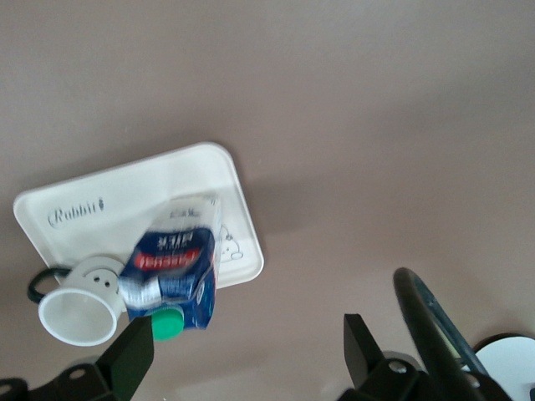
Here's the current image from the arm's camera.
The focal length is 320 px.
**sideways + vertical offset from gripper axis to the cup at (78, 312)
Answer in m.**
left 0.257, down 0.131

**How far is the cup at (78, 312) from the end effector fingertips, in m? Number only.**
0.403

